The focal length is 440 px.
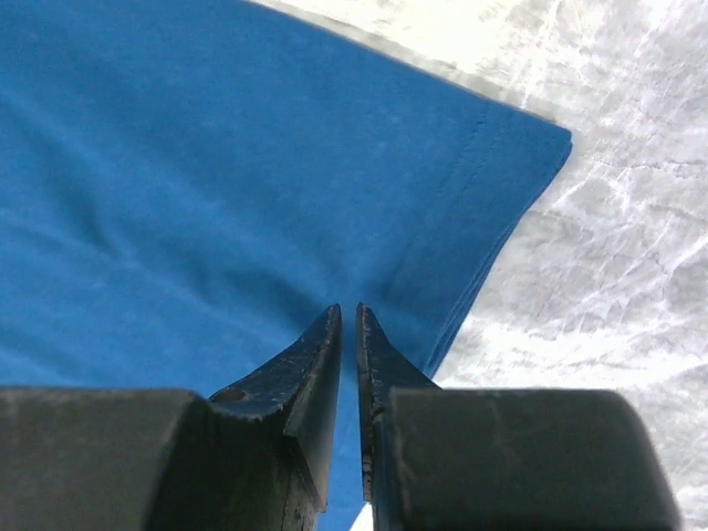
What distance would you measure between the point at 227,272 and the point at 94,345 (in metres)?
0.090

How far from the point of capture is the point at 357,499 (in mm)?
244

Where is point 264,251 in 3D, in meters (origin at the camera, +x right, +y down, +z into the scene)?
(-0.037, -0.004, 0.165)

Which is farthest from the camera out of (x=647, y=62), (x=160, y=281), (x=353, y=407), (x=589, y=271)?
(x=353, y=407)

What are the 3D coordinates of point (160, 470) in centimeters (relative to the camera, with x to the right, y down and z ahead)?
(-1.7, 1.8, 3.7)

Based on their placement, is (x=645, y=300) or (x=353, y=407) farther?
(x=353, y=407)

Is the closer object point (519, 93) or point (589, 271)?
point (519, 93)

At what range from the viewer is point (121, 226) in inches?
6.58

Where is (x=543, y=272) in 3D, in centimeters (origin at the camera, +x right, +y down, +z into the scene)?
(6.6, 0.3, 15.9)

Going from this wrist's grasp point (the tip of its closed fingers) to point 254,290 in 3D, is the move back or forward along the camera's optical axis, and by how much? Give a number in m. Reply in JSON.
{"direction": "forward", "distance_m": 0.025}

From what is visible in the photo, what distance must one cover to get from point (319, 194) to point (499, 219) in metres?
0.062

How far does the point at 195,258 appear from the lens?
17.0 cm

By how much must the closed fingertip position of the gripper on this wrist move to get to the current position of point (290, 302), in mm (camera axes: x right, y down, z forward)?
(-24, -3, 26)

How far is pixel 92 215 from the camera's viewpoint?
16.6 cm

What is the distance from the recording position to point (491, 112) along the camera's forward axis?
12.9cm

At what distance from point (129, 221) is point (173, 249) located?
1.9 cm

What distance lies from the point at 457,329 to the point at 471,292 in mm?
19

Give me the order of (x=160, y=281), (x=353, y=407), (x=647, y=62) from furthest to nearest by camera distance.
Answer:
(x=353, y=407) → (x=160, y=281) → (x=647, y=62)

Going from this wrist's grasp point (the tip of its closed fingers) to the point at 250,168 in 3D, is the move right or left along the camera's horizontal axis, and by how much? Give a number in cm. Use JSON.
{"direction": "left", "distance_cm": 3.3}

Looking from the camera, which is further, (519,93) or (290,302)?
(290,302)

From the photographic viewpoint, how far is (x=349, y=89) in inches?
5.15

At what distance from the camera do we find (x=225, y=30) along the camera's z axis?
126mm

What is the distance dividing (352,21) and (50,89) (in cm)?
10.4

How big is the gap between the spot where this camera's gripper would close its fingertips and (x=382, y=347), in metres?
0.045

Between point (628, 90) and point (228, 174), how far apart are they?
12.7cm

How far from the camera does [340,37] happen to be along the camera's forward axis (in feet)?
0.409

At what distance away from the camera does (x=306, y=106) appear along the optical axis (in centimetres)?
13.5
